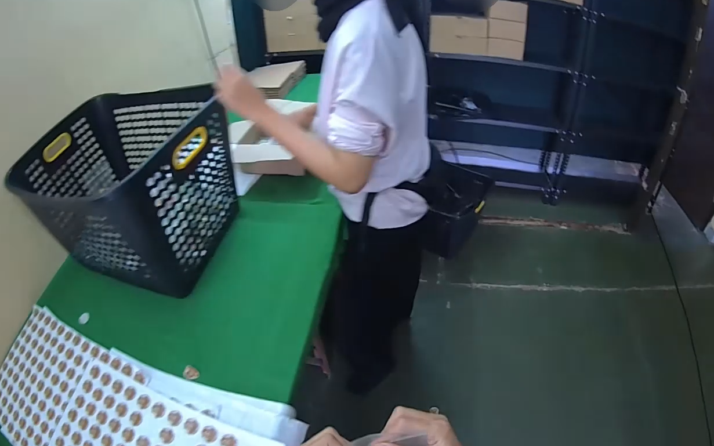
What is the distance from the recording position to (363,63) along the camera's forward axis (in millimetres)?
516

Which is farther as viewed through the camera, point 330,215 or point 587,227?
point 587,227

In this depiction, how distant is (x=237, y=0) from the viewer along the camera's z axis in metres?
1.466

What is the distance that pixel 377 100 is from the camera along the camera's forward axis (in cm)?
55.2

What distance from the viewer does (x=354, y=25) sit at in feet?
1.706

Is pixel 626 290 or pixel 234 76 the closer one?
pixel 234 76

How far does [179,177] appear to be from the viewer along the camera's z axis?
0.594m

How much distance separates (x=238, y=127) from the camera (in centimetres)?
116.1

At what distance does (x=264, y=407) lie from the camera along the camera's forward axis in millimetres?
536

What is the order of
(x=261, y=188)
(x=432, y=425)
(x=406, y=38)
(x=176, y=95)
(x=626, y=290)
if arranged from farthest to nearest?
(x=626, y=290) > (x=261, y=188) > (x=176, y=95) > (x=406, y=38) > (x=432, y=425)

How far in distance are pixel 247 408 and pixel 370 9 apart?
2.339ft

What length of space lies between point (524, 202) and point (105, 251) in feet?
6.832

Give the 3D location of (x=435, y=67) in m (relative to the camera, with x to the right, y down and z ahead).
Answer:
(0.434, -0.867, 1.817)

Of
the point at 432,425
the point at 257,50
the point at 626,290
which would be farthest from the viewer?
the point at 257,50

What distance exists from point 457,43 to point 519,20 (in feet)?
1.169

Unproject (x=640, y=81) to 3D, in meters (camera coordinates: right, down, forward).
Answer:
(1.617, -0.797, 1.431)

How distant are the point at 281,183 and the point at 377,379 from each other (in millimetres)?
841

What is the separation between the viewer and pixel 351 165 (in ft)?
2.032

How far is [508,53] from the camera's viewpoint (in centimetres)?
159.4

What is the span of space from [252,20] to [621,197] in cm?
262.9

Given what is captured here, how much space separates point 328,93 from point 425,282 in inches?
51.42

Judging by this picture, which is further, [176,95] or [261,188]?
[261,188]

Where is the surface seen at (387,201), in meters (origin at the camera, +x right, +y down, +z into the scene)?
(0.065, -0.046, 0.771)
